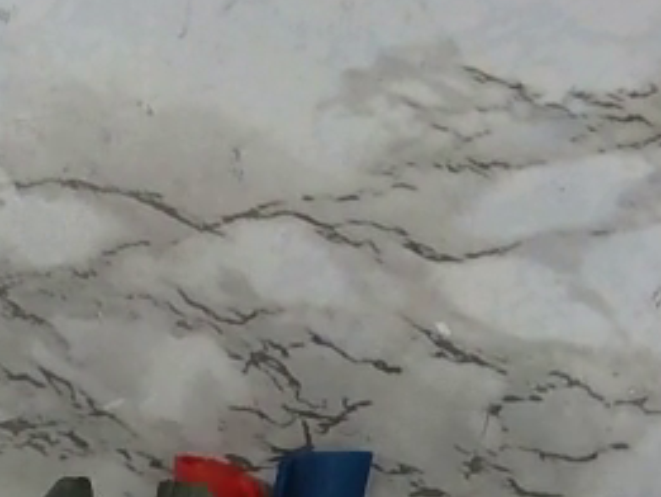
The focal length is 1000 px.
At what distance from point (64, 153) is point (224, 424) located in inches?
2.15

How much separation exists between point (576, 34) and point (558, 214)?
2.9cm

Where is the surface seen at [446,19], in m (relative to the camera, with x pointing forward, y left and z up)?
(0.173, -0.018, 0.037)

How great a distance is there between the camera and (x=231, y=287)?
0.558 ft

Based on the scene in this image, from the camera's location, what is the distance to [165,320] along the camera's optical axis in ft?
0.557

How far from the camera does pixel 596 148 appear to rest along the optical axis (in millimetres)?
171

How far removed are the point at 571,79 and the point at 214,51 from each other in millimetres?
58

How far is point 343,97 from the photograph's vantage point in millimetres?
172

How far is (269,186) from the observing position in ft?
0.562

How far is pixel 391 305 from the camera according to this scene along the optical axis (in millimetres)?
169

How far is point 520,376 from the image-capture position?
16.8 centimetres

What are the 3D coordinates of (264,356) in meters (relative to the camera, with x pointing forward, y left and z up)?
(0.169, 0.011, -0.018)

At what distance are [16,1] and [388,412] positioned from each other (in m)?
0.096

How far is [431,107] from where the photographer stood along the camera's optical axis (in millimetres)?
172

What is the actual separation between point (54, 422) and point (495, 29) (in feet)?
0.323

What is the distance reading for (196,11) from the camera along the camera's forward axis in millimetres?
174

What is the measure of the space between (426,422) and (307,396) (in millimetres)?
20

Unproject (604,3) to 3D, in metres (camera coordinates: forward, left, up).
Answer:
(0.173, -0.043, 0.038)
